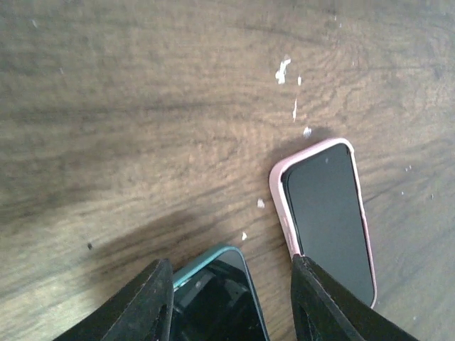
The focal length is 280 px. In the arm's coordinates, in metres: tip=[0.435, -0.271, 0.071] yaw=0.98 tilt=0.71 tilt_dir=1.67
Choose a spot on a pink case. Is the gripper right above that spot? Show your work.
Pink case: at (275, 184)
Where the gripper would land: (169, 239)
Gap right in the picture ~ 0.066 m
Gap up in the picture ~ 0.027 m
Picture right, in the arm's axes = (cos(yaw), sin(yaw)) = (cos(0.98), sin(0.98)) = (0.557, 0.830)
Picture up, in the arm's axes = (-sin(yaw), cos(yaw)) = (-0.830, 0.557)
Move = gap right * picture right + gap up * picture up = 0.066 * (0.557, 0.830) + 0.027 * (-0.830, 0.557) = (0.014, 0.070) m
Target = tip + move = (0.435, -0.271) + (0.014, 0.070) = (0.449, -0.201) m
Length of the move = sqrt(0.014**2 + 0.070**2) = 0.071 m
Lined up (within 0.02 m)? 0.071 >= 0.02, so no
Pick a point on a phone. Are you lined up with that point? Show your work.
Phone: at (315, 185)
Where the gripper would land: (169, 239)
Gap right in the picture ~ 0.097 m
Gap up in the picture ~ 0.026 m
Picture right, in the arm's axes = (cos(yaw), sin(yaw)) = (cos(0.98), sin(0.98)) = (0.557, 0.830)
Picture up, in the arm's axes = (-sin(yaw), cos(yaw)) = (-0.830, 0.557)
Move = gap right * picture right + gap up * picture up = 0.097 * (0.557, 0.830) + 0.026 * (-0.830, 0.557) = (0.032, 0.095) m
Target = tip + move = (0.435, -0.271) + (0.032, 0.095) = (0.467, -0.176) m
Length of the move = sqrt(0.032**2 + 0.095**2) = 0.100 m
Lined up (within 0.02 m)? 0.100 >= 0.02, so no
